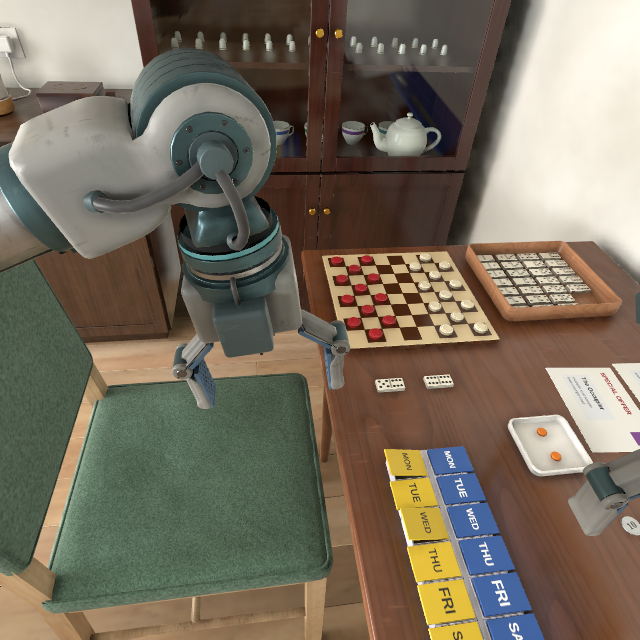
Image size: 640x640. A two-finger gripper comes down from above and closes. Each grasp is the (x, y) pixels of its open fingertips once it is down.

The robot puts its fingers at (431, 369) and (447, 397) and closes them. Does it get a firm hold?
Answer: Yes

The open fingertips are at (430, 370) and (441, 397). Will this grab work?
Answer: Yes

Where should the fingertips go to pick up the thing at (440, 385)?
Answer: [[434, 372], [443, 393]]

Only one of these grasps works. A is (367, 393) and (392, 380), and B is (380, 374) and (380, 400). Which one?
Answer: B

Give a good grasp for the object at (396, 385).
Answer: [[383, 376], [389, 397]]

